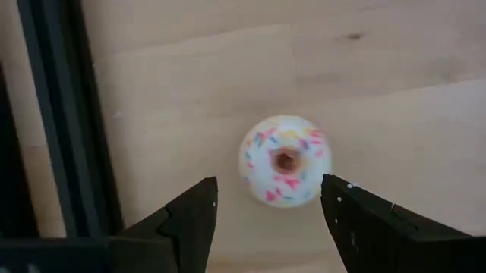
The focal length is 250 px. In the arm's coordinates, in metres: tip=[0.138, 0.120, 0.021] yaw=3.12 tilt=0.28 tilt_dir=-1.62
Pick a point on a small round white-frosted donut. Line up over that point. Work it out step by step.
Small round white-frosted donut: at (285, 160)
Where the gripper would land: (263, 170)
Error right in the picture ≈ 0.013 m
Error up in the picture ≈ 0.005 m
Picture right, in the arm's axes = (cos(yaw), sin(yaw)) = (cos(3.12), sin(3.12)) = (-1.000, 0.022)
Picture up, in the arm's axes = (-sin(yaw), cos(yaw)) = (-0.022, -1.000)
Move = error right × picture right + error up × picture up = 0.013 × (-1.000, 0.022) + 0.005 × (-0.022, -1.000) = (-0.013, -0.005) m
Target = tip + move = (0.138, 0.120) + (-0.013, -0.005) = (0.125, 0.115) m
Length of the move = √((-0.013)² + (-0.005)²) = 0.014 m
Already lined up (within 0.02 m)? 0.014 < 0.02, so yes
